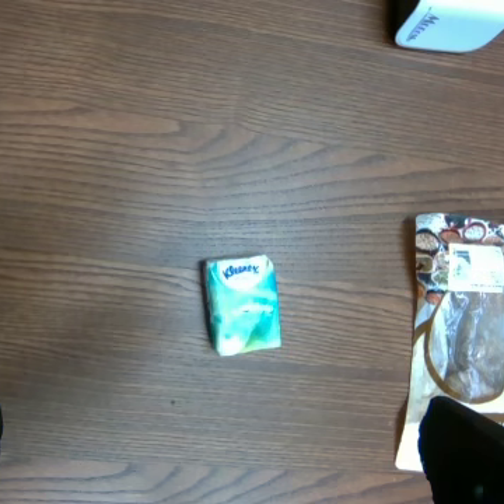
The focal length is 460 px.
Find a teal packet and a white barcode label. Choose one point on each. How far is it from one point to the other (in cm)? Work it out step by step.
Teal packet: pixel (241, 279), depth ≈ 35.7 cm
White barcode label: pixel (475, 259), depth ≈ 40.9 cm
Offset in the image plane ≈ 21.7 cm
Depth offset = 40.9 − 35.7 = 5.2 cm
Distance = √(offset in the image plane² + depth offset²) = √(21.7² + 5.2²) = 22.3 cm
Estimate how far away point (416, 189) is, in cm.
41.1
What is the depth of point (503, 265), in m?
0.41
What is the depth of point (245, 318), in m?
0.36
